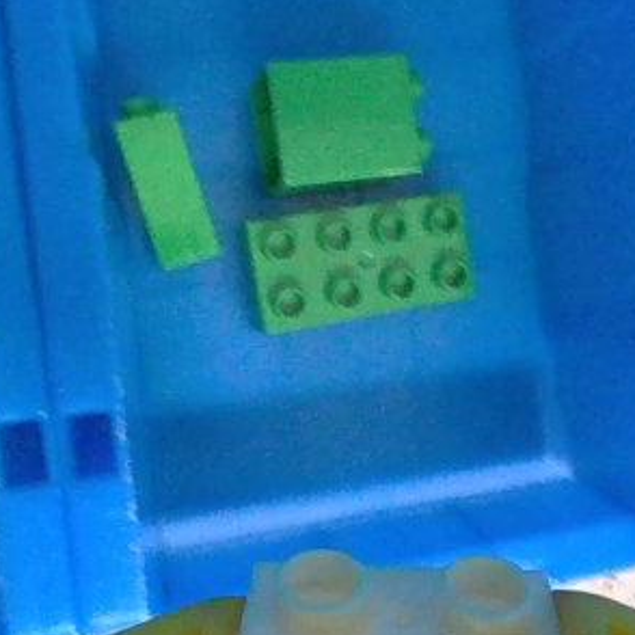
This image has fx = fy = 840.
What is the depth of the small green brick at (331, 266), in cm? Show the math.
Physical size ≈ 6.2 cm
Edges: (256, 279), (467, 244)
Size in pixels = √((467 − 256)² + (279 − 244)²) = 214 px
Depth = focal length × physical size / size in pixels = 840 × 6.2 / 214 = 24.3 cm
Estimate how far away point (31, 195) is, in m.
0.130
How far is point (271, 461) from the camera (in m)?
0.253
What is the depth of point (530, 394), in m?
0.276
